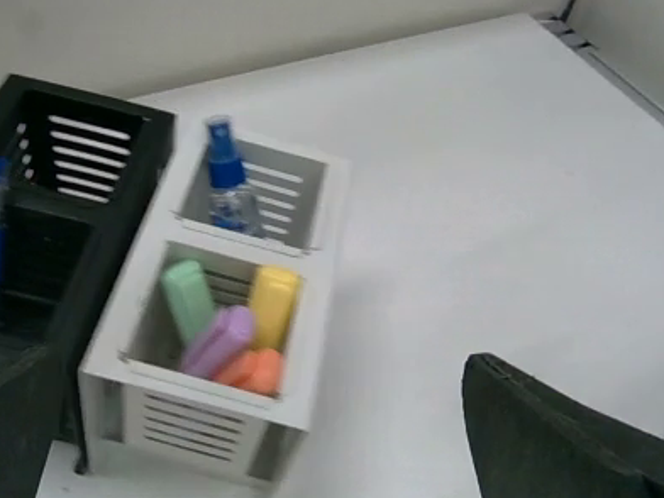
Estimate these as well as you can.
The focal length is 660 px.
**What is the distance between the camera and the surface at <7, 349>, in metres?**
0.283 metres

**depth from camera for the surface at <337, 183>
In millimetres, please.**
401 millimetres

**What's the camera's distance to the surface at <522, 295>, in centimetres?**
55.4 centimetres

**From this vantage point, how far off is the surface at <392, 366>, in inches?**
18.9 inches

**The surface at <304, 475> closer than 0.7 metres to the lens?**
Yes

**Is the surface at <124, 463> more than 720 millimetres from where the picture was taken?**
No

